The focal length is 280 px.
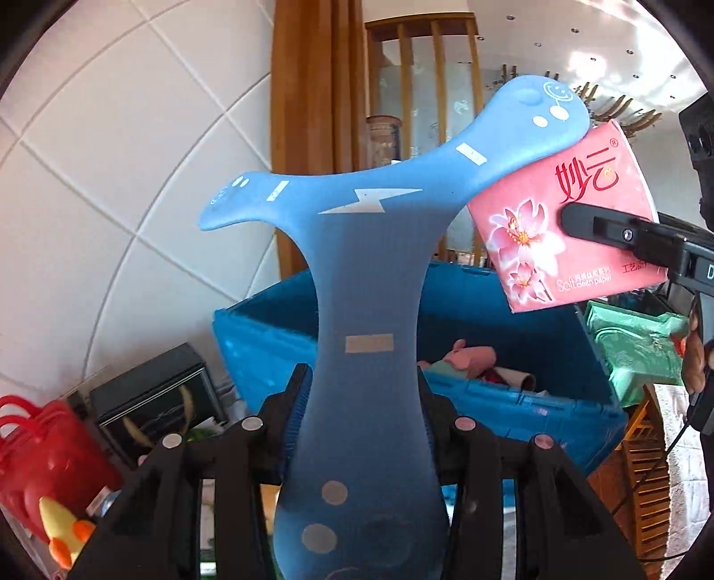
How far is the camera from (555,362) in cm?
40.8

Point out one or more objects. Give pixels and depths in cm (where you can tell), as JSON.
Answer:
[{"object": "blue crate", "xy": [513, 397], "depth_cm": 21.2}, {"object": "blue foam toy plane", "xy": [366, 276], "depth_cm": 9.1}, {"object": "pink tissue pack", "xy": [582, 260], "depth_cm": 10.1}, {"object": "red bag", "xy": [40, 446]}]

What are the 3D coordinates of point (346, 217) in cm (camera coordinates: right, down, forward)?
(-0.3, -3.3, 10.2)

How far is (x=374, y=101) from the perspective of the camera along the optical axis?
51.96 inches

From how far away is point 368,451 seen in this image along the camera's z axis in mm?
66

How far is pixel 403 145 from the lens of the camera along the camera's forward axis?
125.0cm

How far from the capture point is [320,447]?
6.8 centimetres

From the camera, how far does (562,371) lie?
1.188 ft

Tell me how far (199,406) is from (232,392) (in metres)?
0.15

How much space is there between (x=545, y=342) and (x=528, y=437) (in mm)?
401

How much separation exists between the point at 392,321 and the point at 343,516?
0.06 meters

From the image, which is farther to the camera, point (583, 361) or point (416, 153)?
point (416, 153)

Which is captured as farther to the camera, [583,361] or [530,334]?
[530,334]

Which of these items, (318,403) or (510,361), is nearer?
(318,403)

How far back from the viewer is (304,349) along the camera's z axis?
0.31 metres

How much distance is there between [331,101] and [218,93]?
0.39 meters

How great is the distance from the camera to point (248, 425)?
0.07 meters

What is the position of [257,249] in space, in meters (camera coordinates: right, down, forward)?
(-0.314, -0.167, 0.832)
